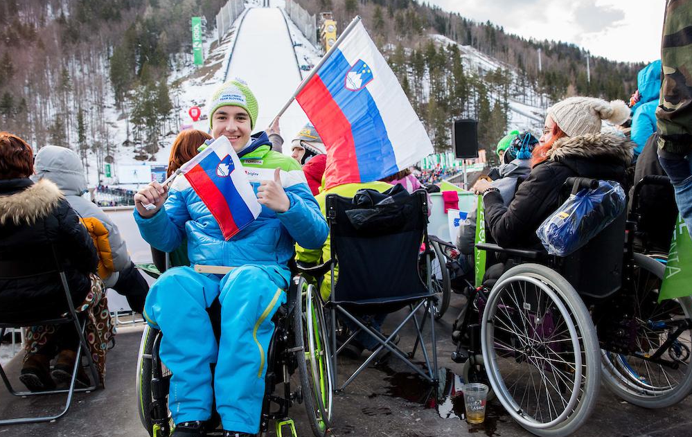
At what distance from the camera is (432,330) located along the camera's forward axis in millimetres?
2792

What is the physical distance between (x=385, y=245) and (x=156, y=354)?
1279 millimetres

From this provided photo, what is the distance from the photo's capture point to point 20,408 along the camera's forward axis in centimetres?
304

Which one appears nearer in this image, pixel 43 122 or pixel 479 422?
pixel 479 422

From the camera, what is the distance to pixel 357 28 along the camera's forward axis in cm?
350

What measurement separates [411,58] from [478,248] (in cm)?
7984

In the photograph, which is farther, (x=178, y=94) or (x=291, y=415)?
(x=178, y=94)

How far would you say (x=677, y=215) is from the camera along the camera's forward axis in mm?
2227

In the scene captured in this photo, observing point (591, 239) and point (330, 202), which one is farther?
point (330, 202)

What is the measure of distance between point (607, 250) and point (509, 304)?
1.83 feet

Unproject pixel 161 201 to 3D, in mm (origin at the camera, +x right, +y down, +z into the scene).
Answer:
(-779, -71, 2267)

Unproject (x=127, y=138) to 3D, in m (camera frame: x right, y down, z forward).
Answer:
(-25.28, -9.35, 62.49)

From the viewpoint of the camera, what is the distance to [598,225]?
2.07 m

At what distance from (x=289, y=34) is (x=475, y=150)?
6003 centimetres

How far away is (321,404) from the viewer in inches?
84.5

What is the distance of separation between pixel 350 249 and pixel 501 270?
80 centimetres

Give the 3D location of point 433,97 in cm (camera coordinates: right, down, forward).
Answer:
(1158, -1603, 6889)

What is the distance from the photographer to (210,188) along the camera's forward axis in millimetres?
2182

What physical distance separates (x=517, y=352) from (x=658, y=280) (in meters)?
0.72

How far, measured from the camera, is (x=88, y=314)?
3.27 metres

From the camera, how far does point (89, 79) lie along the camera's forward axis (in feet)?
244

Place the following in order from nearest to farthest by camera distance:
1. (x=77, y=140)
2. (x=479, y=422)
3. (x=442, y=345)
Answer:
(x=479, y=422) → (x=442, y=345) → (x=77, y=140)

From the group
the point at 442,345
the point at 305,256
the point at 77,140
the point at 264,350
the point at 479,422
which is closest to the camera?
the point at 264,350
